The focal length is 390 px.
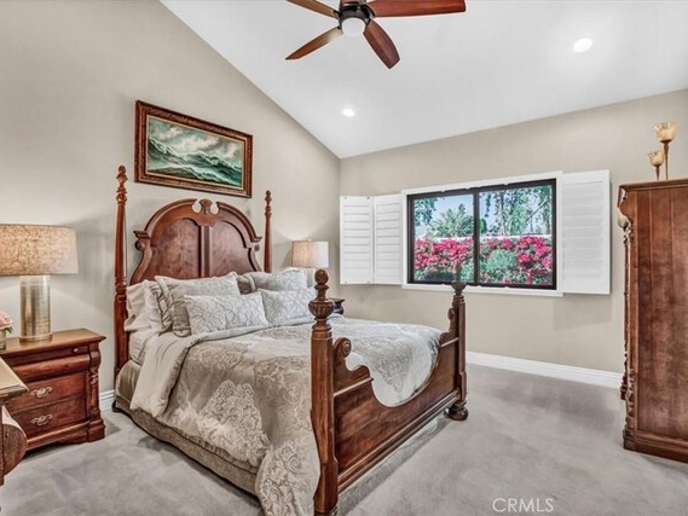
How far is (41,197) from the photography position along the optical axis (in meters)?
2.97

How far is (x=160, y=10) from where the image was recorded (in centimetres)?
364

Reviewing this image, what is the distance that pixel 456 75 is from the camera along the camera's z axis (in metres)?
3.78

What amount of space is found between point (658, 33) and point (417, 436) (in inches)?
140

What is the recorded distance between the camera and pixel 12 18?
2.84m

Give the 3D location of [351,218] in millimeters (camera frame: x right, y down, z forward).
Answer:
(104, -542, 5273)

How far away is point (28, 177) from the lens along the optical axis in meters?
2.90

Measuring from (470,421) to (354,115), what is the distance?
356 centimetres

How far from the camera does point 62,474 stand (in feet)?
7.49

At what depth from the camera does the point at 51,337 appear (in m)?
2.72

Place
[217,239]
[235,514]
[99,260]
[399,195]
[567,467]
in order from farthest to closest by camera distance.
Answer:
[399,195] → [217,239] → [99,260] → [567,467] → [235,514]

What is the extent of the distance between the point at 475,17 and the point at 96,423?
13.7ft

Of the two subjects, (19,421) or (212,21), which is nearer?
(19,421)

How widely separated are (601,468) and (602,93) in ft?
10.6

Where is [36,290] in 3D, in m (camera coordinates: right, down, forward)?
(-2.07, 0.22, 2.67)

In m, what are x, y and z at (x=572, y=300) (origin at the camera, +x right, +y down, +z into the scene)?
(2.32, 0.43, 3.88)

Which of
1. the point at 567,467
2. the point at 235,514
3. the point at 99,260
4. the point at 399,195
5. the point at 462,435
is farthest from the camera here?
the point at 399,195

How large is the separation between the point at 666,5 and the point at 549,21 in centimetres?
76

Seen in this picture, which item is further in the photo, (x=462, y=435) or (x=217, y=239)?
(x=217, y=239)

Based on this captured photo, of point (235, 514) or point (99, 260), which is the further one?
point (99, 260)

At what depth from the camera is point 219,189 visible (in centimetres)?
411

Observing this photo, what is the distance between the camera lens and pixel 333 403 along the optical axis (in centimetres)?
183

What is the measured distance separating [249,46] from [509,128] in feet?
9.53
